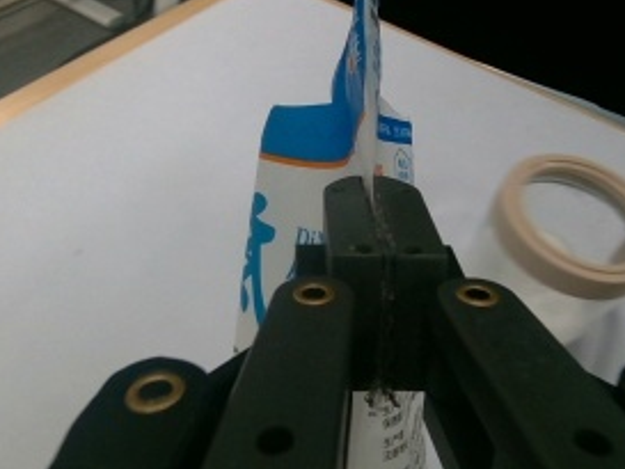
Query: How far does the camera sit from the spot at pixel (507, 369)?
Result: 0.062 metres
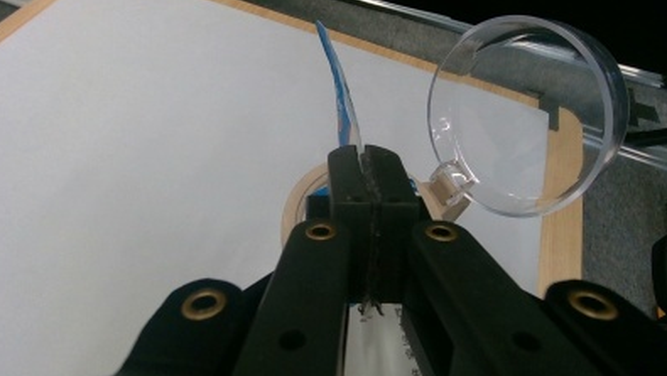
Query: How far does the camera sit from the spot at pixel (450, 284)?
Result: 0.063 metres
